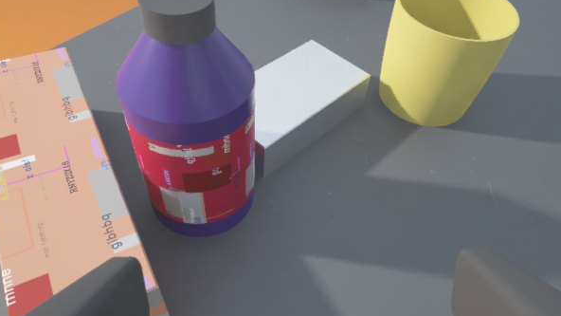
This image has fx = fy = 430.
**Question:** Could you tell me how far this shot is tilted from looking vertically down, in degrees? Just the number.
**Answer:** 41

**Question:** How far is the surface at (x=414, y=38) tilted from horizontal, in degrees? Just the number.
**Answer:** 89

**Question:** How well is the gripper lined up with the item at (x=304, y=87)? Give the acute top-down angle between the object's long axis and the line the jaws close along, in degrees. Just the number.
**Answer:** 46

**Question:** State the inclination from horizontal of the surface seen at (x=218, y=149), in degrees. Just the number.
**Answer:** 90

